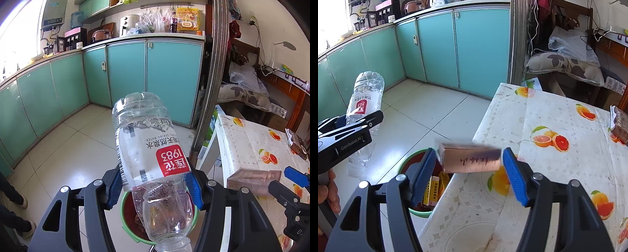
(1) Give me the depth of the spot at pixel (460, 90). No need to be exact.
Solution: Depth: 116 cm.
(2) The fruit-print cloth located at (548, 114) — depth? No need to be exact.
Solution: About 28 cm.
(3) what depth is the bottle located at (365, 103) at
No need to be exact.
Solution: I'd say 15 cm.
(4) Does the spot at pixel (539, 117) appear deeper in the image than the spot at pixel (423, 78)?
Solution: no
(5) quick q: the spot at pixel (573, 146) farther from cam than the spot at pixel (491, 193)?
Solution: yes
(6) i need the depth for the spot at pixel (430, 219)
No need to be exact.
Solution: Roughly 14 cm from the viewpoint.
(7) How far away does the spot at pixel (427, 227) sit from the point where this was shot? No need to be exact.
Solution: 13 cm or so.
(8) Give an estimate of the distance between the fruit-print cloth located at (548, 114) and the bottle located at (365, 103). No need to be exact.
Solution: ~35 cm
